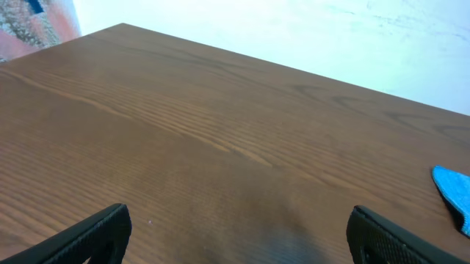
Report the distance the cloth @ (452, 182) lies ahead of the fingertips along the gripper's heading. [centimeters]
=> 20.8 centimeters
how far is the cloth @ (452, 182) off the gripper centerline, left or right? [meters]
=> 0.315 meters to the right
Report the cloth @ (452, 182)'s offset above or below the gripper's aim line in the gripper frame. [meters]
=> 0.145 meters down
